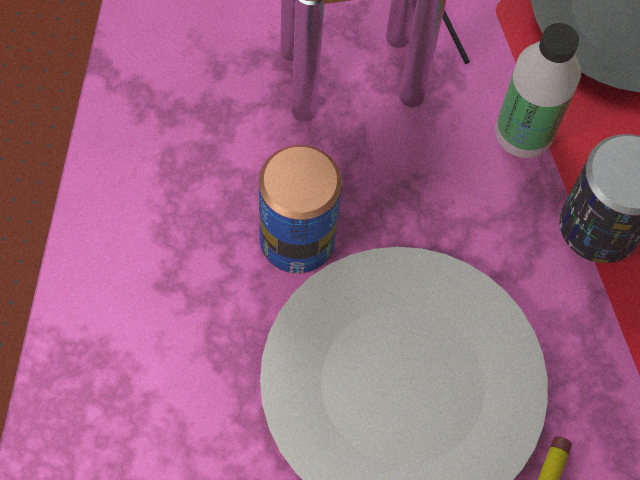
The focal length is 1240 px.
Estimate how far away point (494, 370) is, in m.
1.049
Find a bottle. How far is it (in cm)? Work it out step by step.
Location: (539, 92)
Opposite edges: (511, 79), (570, 100)
Apparent size = √((570 − 511)² + (100 − 79)²) = 63 px
Actual size ≈ 5.3 cm
Distance = focal length × actual size ÷ apparent size = 1240 × 5.3 ÷ 63 = 104.3 cm
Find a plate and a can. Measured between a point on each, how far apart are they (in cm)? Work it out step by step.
Plate: at (403, 372), depth ≈ 104.8 cm
Can: at (298, 208), depth ≈ 97.5 cm
Difference across the image ≈ 16.2 cm
Depth difference = 104.8 − 97.5 = 7.3 cm
Distance = √(difference across the image² + depth difference²) = √(16.2² + 7.3²) = 17.8 cm
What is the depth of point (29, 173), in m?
1.798
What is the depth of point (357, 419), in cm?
103.0
